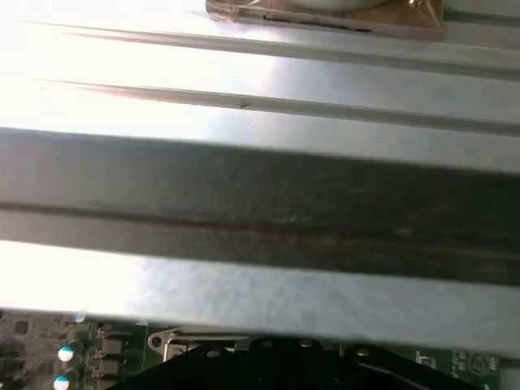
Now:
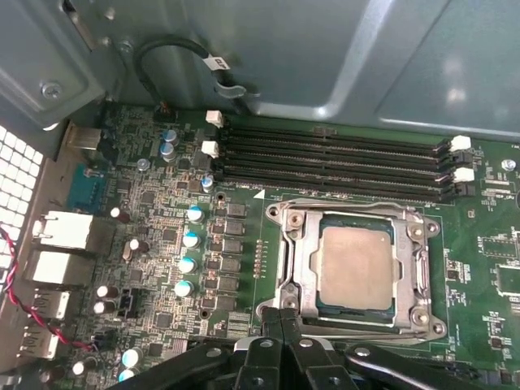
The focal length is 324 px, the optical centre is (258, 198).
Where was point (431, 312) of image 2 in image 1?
out of view
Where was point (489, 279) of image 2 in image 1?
out of view
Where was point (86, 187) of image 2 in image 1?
out of view
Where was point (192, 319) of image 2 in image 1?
out of view
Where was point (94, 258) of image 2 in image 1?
out of view
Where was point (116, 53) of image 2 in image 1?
out of view
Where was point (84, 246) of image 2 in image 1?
out of view
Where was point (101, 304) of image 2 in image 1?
out of view
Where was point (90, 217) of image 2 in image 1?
out of view
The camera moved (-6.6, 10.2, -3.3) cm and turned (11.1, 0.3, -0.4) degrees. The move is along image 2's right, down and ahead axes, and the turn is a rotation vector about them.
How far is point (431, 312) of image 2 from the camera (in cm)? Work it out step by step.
Match in image 1: out of view, so can't triangulate
Estimated depth ~ 17.0 cm
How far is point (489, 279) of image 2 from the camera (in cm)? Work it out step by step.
Match in image 1: out of view, so can't triangulate
Estimated depth ~ 18.2 cm
